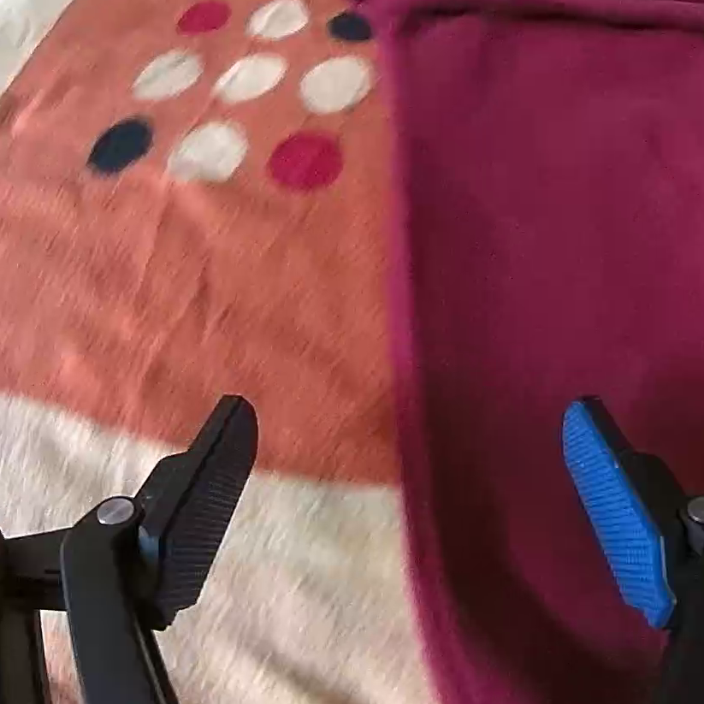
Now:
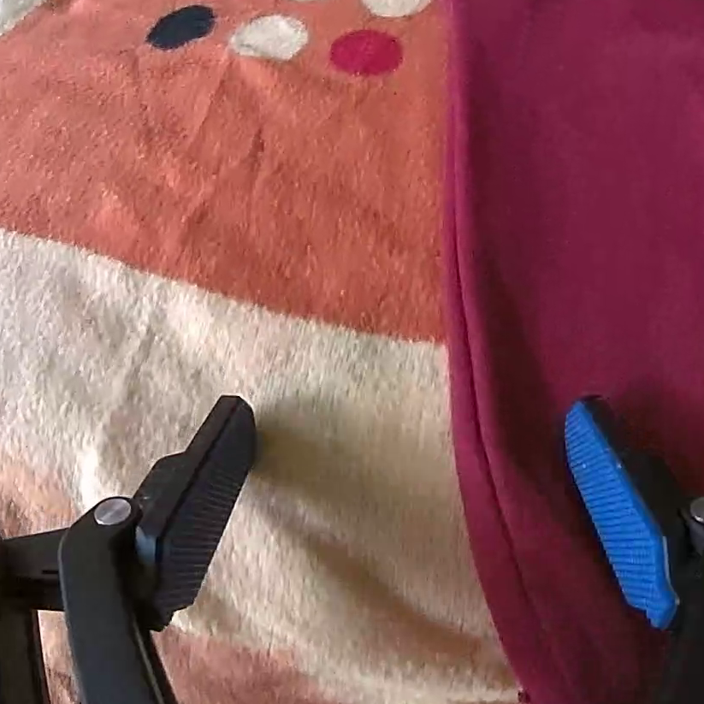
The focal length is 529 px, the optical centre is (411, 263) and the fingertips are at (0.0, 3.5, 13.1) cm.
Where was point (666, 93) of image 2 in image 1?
[623, 163]
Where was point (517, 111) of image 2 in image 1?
[464, 211]
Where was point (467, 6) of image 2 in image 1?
[409, 87]
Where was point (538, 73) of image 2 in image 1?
[486, 158]
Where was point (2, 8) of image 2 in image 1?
out of view
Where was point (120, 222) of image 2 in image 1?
[84, 376]
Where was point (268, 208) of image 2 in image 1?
[220, 354]
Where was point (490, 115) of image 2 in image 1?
[435, 221]
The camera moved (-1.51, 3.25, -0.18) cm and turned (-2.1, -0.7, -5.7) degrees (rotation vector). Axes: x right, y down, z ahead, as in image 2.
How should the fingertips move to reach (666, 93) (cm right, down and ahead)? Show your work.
Same point in image 1: (623, 163)
Lens distortion: too large to triangulate
Estimated depth ≈ 19.1 cm
Right of the camera ≈ 10.5 cm
Down from the camera ≈ -7.0 cm
From the fingertips = (right, down, depth) − fingertips = (10.5, -7.0, 19.1) − (0.0, 3.5, 13.1) = (10.5, -10.5, 6.0) cm
Is that point where the fingertips would close? no
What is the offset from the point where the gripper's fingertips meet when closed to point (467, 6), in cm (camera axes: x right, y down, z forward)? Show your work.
Same point in image 1: (409, 87)
Lens distortion: too large to triangulate
Estimated depth ≈ 20.4 cm
Right of the camera ≈ 2.3 cm
Down from the camera ≈ -10.9 cm
From the fingertips = (right, down, depth) − fingertips = (2.3, -10.9, 20.4) − (0.0, 3.5, 13.1) = (2.3, -14.4, 7.3) cm
Is that point where the fingertips would close? no
